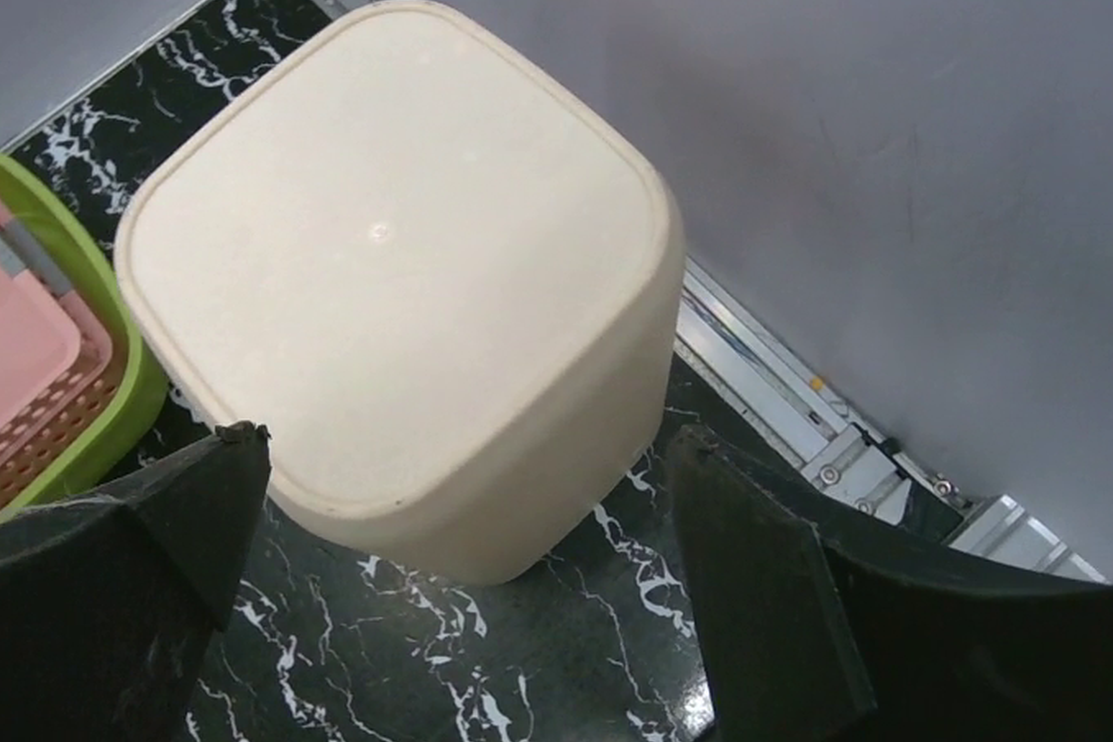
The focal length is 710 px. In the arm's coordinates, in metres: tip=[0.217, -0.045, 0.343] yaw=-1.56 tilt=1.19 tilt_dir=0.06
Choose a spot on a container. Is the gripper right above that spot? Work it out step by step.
Container: at (403, 247)
Going straight down, the gripper lands at: (540, 524)
Error right in the picture ≈ -0.034 m
Error up in the picture ≈ 0.084 m
Picture right, in the arm's axes = (cos(yaw), sin(yaw)) = (cos(-1.56), sin(-1.56)) = (0.011, -1.000)
Picture up, in the arm's axes = (-sin(yaw), cos(yaw)) = (1.000, 0.011)
Move = error right × picture right + error up × picture up = -0.034 × (0.011, -1.000) + 0.084 × (1.000, 0.011) = (0.084, 0.035) m
Goal = tip + move = (0.217, -0.045) + (0.084, 0.035) = (0.301, -0.010) m
Distance to move = √(0.084² + 0.035²) = 0.091 m
Lined up (within 0.02 m)? 0.091 ≥ 0.02, so no
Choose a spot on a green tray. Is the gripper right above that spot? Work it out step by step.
Green tray: at (122, 424)
Going straight down, the gripper lands at: (540, 524)
Error right in the picture ≈ -0.277 m
Error up in the picture ≈ 0.076 m
Picture right, in the arm's axes = (cos(yaw), sin(yaw)) = (cos(-1.56), sin(-1.56)) = (0.011, -1.000)
Picture up, in the arm's axes = (-sin(yaw), cos(yaw)) = (1.000, 0.011)
Move = error right × picture right + error up × picture up = -0.277 × (0.011, -1.000) + 0.076 × (1.000, 0.011) = (0.073, 0.278) m
Goal = tip + move = (0.217, -0.045) + (0.073, 0.278) = (0.290, 0.233) m
Distance to move = √(0.073² + 0.278²) = 0.287 m
Lined up (within 0.02 m)? 0.287 ≥ 0.02, so no
